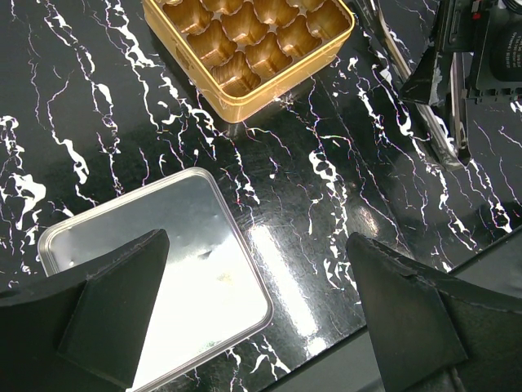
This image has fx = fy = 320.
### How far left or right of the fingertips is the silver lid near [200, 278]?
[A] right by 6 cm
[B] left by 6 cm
B

